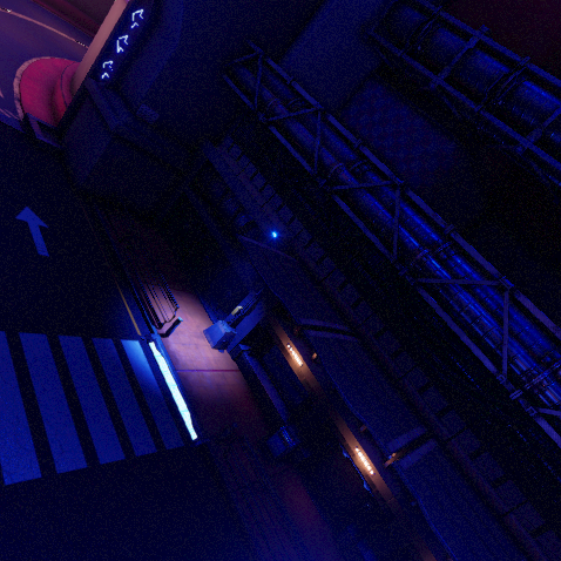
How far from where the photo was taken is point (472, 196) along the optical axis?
20269 mm

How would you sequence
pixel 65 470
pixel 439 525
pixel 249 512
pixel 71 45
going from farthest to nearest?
pixel 71 45, pixel 249 512, pixel 65 470, pixel 439 525

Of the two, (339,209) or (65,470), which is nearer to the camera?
(65,470)

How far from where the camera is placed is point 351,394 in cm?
969

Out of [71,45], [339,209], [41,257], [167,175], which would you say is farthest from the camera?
[71,45]

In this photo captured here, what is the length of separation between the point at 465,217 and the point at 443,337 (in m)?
12.0

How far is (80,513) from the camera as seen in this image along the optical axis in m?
8.83

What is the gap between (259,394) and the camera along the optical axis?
16552 millimetres

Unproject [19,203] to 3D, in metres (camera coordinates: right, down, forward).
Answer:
(-10.32, -2.93, 16.32)

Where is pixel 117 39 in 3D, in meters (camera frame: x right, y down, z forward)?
(-8.11, -12.08, 21.22)

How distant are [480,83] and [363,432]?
15.3m

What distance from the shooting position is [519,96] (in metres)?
14.9

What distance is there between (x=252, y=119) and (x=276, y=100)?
2.76 m

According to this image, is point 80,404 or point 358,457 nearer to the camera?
point 80,404

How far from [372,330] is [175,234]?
13.8 m

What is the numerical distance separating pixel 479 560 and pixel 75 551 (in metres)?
9.09

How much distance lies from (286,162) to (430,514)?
1675 cm

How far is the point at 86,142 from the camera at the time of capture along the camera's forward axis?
20418 millimetres

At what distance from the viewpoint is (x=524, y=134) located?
630 inches

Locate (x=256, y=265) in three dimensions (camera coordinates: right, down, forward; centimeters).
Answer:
(-71, -40, 1210)

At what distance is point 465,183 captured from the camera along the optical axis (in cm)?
1881

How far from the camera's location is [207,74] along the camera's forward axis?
19710 mm

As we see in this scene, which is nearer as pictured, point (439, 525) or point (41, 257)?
point (439, 525)
